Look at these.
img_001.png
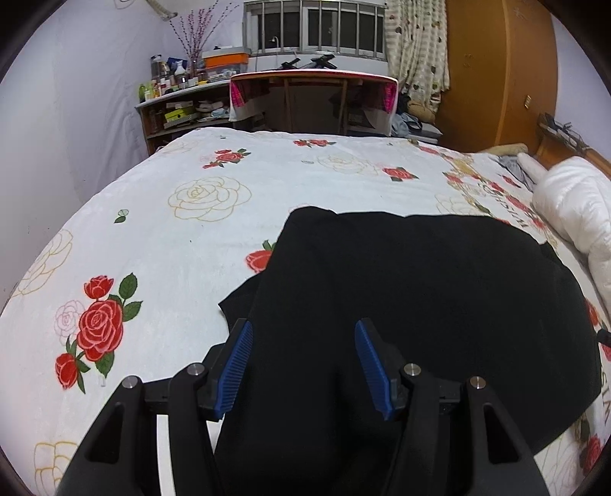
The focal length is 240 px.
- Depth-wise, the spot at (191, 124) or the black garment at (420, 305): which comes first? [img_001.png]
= black garment at (420, 305)
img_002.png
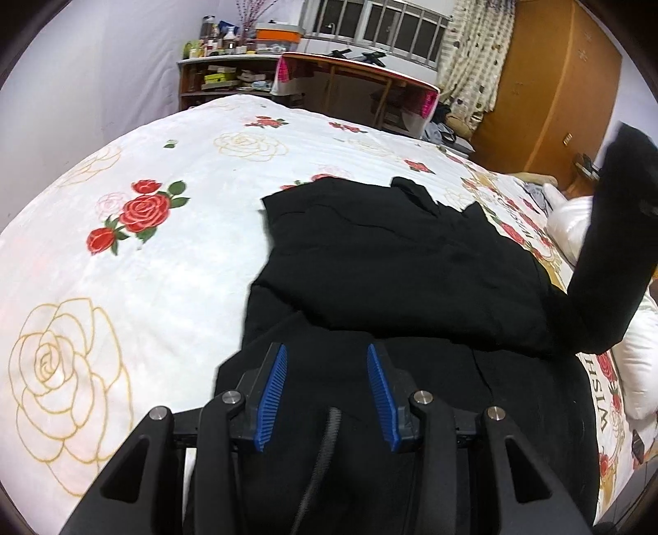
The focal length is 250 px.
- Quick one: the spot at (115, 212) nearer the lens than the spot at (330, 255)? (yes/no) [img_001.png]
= No
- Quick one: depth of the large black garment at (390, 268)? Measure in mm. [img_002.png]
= 255
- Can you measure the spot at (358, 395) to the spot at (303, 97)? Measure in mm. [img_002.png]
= 1826
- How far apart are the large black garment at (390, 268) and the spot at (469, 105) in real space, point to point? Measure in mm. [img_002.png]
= 1893
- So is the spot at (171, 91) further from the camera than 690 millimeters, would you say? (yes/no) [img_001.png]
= Yes
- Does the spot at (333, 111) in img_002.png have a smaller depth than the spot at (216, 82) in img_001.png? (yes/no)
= No
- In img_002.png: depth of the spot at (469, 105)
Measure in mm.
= 1267
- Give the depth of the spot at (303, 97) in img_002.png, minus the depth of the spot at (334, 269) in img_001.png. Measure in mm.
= 1177
